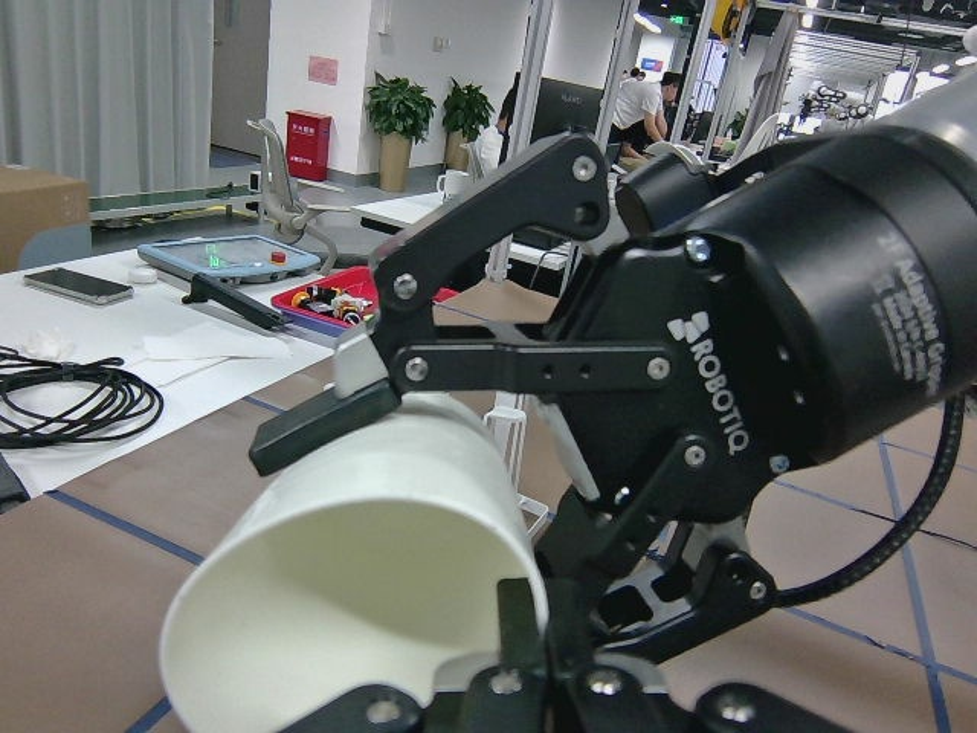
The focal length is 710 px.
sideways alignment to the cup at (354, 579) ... left 49 mm
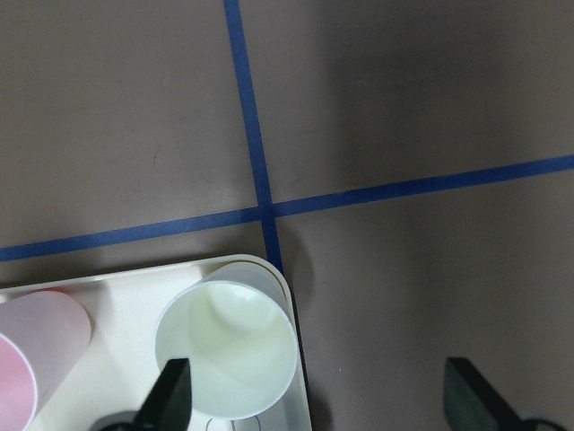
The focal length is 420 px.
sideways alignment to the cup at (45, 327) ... left 158 mm
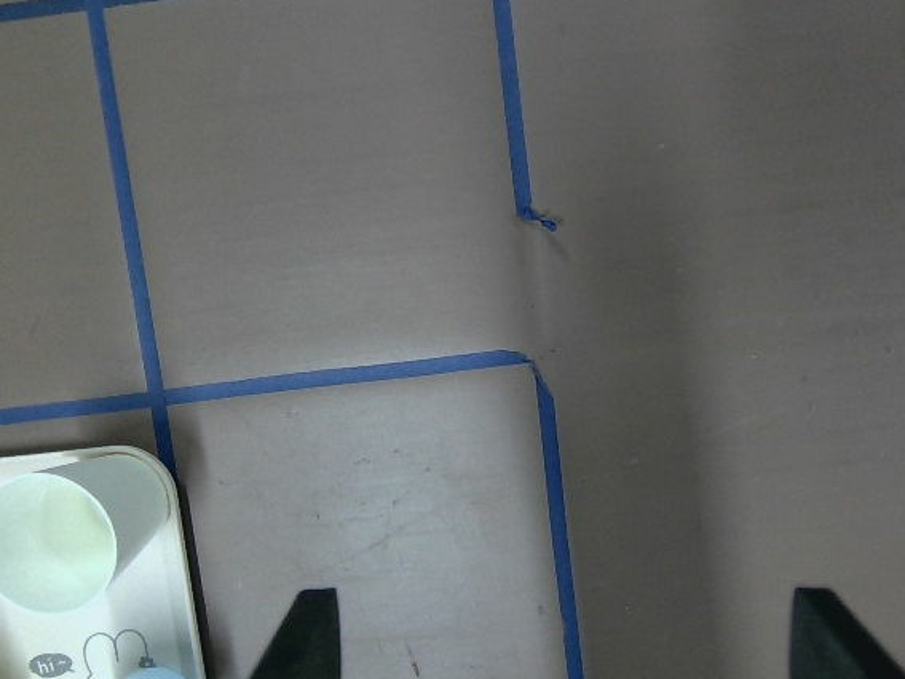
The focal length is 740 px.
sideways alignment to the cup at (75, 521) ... left 291 mm
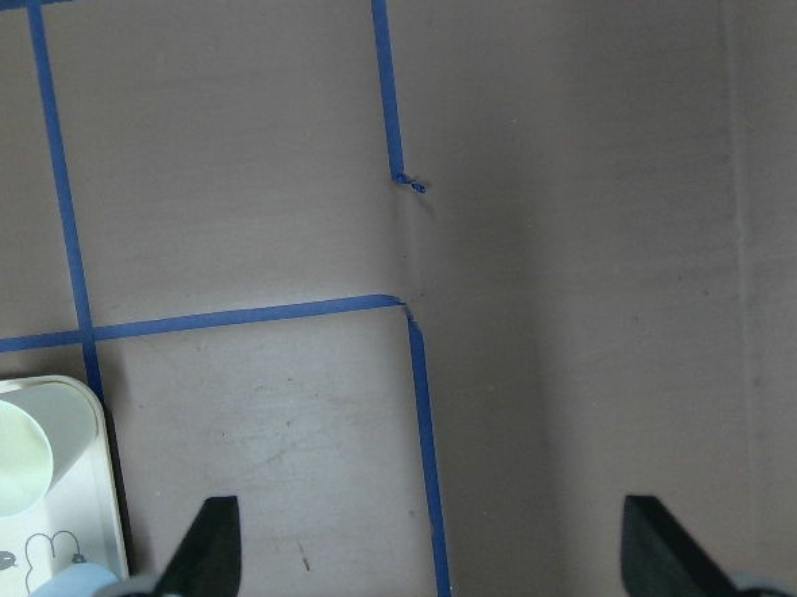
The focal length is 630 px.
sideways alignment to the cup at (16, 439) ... left 291 mm
